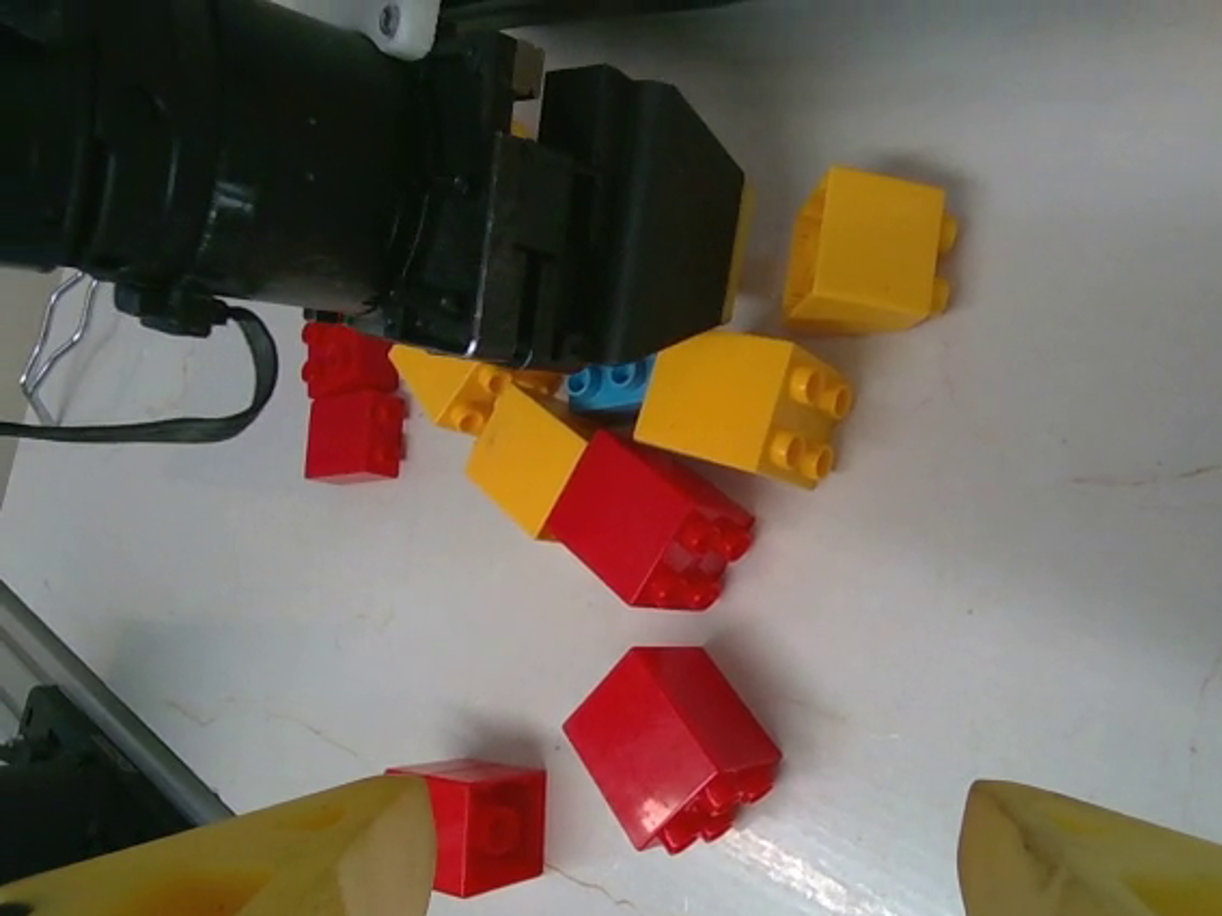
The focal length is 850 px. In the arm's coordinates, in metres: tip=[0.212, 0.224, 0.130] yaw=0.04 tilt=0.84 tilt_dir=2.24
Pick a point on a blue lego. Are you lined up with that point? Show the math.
Blue lego: at (600, 389)
Spot straight below the gripper: (981, 743)
Offset right in the picture ≈ -0.096 m
Offset up in the picture ≈ 0.095 m
Picture right, in the arm's axes = (cos(yaw), sin(yaw)) = (cos(0.04), sin(0.04)) = (0.999, 0.040)
Picture up, in the arm's axes = (-sin(yaw), cos(yaw)) = (-0.040, 0.999)
Move = offset right × picture right + offset up × picture up = -0.096 × (0.999, 0.040) + 0.095 × (-0.040, 0.999) = (-0.100, 0.091) m
New position = tip + move = (0.212, 0.224) + (-0.100, 0.091) = (0.112, 0.315) m
Length of the move = √((-0.100)² + 0.091²) = 0.135 m
Lined up (within 0.02 m)? 0.135 ≥ 0.02, so no
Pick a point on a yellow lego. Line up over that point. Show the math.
Yellow lego: at (873, 236)
Spot straight below the gripper: (981, 743)
Offset right in the picture ≈ -0.011 m
Offset up in the picture ≈ 0.116 m
Picture right, in the arm's axes = (cos(yaw), sin(yaw)) = (cos(0.04), sin(0.04)) = (0.999, 0.040)
Picture up, in the arm's axes = (-sin(yaw), cos(yaw)) = (-0.040, 0.999)
Move = offset right × picture right + offset up × picture up = -0.011 × (0.999, 0.040) + 0.116 × (-0.040, 0.999) = (-0.016, 0.115) m
New position = tip + move = (0.212, 0.224) + (-0.016, 0.115) = (0.196, 0.339) m
Length of the move = √((-0.016)² + 0.115²) = 0.116 m
Already lined up (within 0.02 m)? 0.116 ≥ 0.02, so no
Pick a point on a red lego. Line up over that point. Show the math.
Red lego: at (673, 748)
Spot straight below the gripper: (981, 743)
Offset right in the picture ≈ -0.063 m
Offset up in the picture ≈ -0.002 m
Picture right, in the arm's axes = (cos(yaw), sin(yaw)) = (cos(0.04), sin(0.04)) = (0.999, 0.040)
Picture up, in the arm's axes = (-sin(yaw), cos(yaw)) = (-0.040, 0.999)
Move = offset right × picture right + offset up × picture up = -0.063 × (0.999, 0.040) + (-0.002) × (-0.040, 0.999) = (-0.063, -0.005) m
New position = tip + move = (0.212, 0.224) + (-0.063, -0.005) = (0.149, 0.219) m
Length of the move = √((-0.063)² + (-0.005)²) = 0.063 m
Already lined up (within 0.02 m)? 0.063 ≥ 0.02, so no
